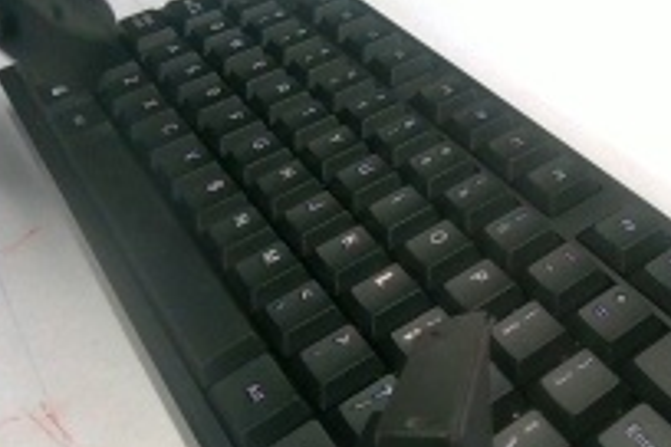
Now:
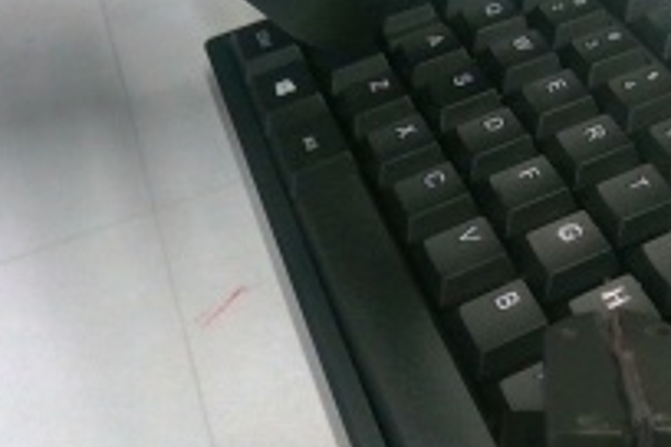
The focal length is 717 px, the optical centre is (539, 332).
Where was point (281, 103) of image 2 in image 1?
[57, 99]
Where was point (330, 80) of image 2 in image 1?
[96, 83]
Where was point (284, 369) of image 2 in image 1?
[70, 269]
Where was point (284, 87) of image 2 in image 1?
[59, 89]
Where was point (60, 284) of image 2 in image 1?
out of view
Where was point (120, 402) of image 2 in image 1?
out of view
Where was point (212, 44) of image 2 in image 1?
[2, 73]
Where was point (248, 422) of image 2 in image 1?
[43, 303]
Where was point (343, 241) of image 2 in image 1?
[104, 173]
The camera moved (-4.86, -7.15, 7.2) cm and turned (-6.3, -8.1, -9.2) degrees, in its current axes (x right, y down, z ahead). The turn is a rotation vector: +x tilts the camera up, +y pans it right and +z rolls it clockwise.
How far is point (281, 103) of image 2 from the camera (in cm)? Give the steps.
In image 1: (57, 99)
Lens distortion: small
With the camera's turn undone = (57, 99) rotated by (6.3, 8.1, 9.2) degrees = (220, -35)
Shift in y = -35 - 103 = -138 px
Pixels from centre = -35 - 332 = -367 px
Depth = (focal length * move down - pixels from centre * move ahead) / shift = (717 * (-7.15) - (-367) * 7.2) / (-138) = (-5126.55 - (-2642.4)) / (-138) = -2484.15 / (-138) = 18.0 cm
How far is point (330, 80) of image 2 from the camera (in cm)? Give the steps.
In image 1: (96, 83)
Lens distortion: small
With the camera's turn undone = (96, 83) rotated by (6.3, 8.1, 9.2) degrees = (257, -47)
Shift in y = -47 - 80 = -127 px
Pixels from centre = -47 - 332 = -379 px
Depth = (focal length * move down - pixels from centre * move ahead) / shift = (717 * (-7.15) - (-379) * 7.2) / (-127) = (-5126.55 - (-2728.8)) / (-127) = -2397.75 / (-127) = 18.9 cm
